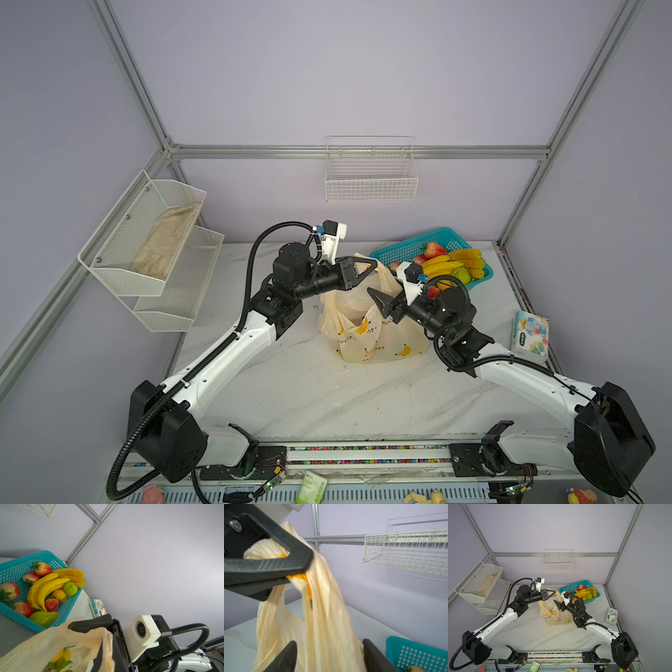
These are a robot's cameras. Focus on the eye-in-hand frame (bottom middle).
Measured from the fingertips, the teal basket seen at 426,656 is 0.38 metres away.
